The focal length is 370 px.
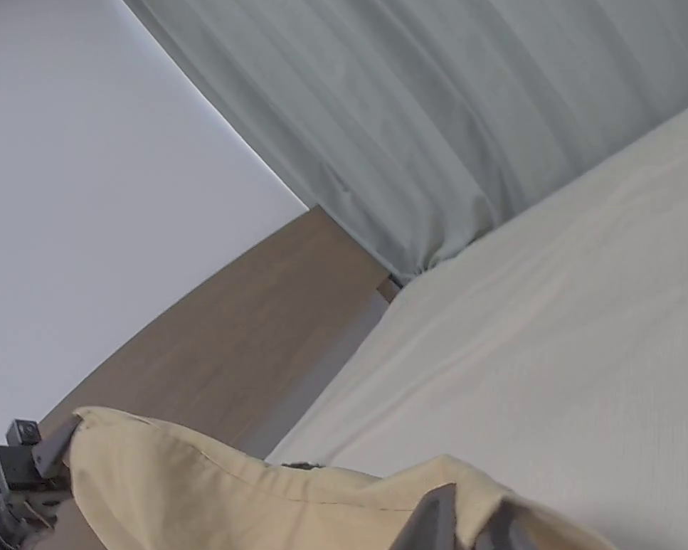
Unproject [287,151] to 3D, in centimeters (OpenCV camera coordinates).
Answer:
(-22.8, -46.1, 141.6)

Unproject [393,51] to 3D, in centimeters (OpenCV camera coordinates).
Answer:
(10.8, -64.8, 98.9)

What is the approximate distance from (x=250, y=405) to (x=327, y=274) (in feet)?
1.704

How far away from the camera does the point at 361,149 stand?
4.127ft

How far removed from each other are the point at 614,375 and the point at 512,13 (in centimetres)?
90.1

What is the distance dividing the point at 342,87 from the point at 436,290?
717 millimetres

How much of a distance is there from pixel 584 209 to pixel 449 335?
35.0cm

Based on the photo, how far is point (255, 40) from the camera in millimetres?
1251

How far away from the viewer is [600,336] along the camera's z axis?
0.278 m

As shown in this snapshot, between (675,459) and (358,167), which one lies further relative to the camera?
(358,167)

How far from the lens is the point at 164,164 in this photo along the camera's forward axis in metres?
1.344

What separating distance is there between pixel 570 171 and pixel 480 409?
80.5 centimetres

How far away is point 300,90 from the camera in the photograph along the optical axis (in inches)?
49.62

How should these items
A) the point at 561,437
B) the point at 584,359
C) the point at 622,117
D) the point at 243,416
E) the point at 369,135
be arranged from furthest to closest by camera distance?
the point at 369,135 → the point at 243,416 → the point at 622,117 → the point at 584,359 → the point at 561,437

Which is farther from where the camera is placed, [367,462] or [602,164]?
[602,164]

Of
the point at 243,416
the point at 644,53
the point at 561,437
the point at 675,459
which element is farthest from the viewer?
the point at 243,416

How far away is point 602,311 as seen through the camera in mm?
304

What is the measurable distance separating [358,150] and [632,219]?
99.2 cm

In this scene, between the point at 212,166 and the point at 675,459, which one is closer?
the point at 675,459

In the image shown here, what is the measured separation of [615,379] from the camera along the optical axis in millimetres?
222

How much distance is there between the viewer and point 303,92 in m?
1.258

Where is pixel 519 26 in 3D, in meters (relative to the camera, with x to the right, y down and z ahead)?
(0.385, -0.622, 0.737)

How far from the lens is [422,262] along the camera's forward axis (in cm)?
132.2
